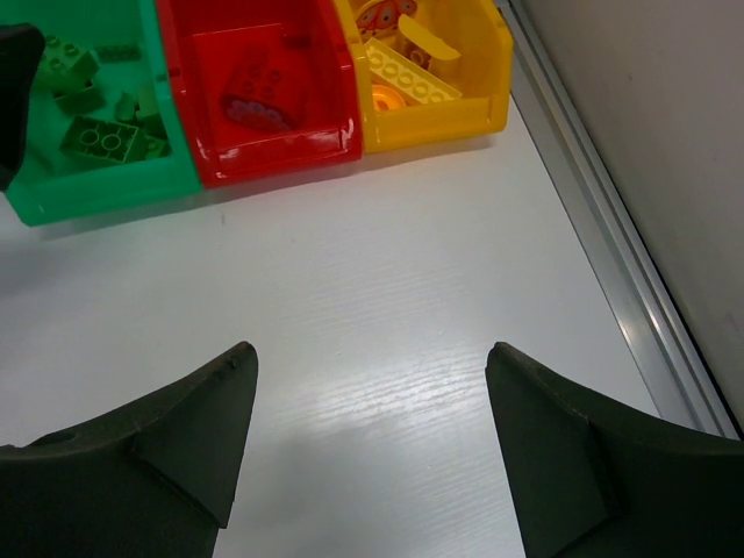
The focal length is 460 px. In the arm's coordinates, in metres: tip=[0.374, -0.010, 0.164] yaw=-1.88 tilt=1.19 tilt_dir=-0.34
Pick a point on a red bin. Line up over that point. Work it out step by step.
Red bin: at (262, 145)
Going straight down, the gripper lands at: (358, 404)
Offset right in the picture ≈ -0.070 m
Offset up in the picture ≈ 0.174 m
Picture right, in the arm's axes = (cos(yaw), sin(yaw)) = (cos(-1.88), sin(-1.88)) = (-0.304, -0.953)
Picture up, in the arm's axes = (-sin(yaw), cos(yaw)) = (0.953, -0.304)
Move = offset right * picture right + offset up * picture up = -0.070 * (-0.304, -0.953) + 0.174 * (0.953, -0.304) = (0.187, 0.014) m
New position = tip + move = (0.374, -0.010) + (0.187, 0.014) = (0.561, 0.004) m
Length of the move = sqrt(0.187^2 + 0.014^2) = 0.188 m
Lined up to begin with (within 0.02 m)? 0.188 >= 0.02, so no
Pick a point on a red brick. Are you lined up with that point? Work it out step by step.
Red brick: at (262, 87)
Going straight down, the gripper lands at: (358, 404)
Offset right in the picture ≈ -0.074 m
Offset up in the picture ≈ 0.226 m
Picture right, in the arm's axes = (cos(yaw), sin(yaw)) = (cos(-1.88), sin(-1.88)) = (-0.304, -0.953)
Picture up, in the arm's axes = (-sin(yaw), cos(yaw)) = (0.953, -0.304)
Move = offset right * picture right + offset up * picture up = -0.074 * (-0.304, -0.953) + 0.226 * (0.953, -0.304) = (0.238, 0.002) m
New position = tip + move = (0.374, -0.010) + (0.238, 0.002) = (0.612, -0.008) m
Length of the move = sqrt(0.238^2 + 0.002^2) = 0.238 m
Lined up (within 0.02 m)? 0.238 >= 0.02, so no
